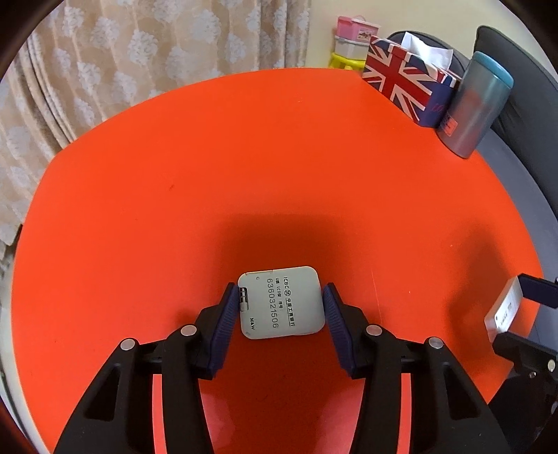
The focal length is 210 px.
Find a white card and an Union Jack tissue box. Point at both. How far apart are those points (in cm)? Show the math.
White card: pixel (281, 303), depth: about 11.6 cm
Union Jack tissue box: pixel (421, 89), depth: about 19.1 cm
Gap in the image plane: about 30.2 cm
Depth gap = 19.1 - 11.6 = 7.5 cm
Straight-line distance = sqrt(gap in the image plane^2 + depth gap^2) = sqrt(30.2^2 + 7.5^2) = 31.1 cm
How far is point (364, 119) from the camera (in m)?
0.220
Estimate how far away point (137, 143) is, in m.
0.194
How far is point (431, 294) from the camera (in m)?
0.126
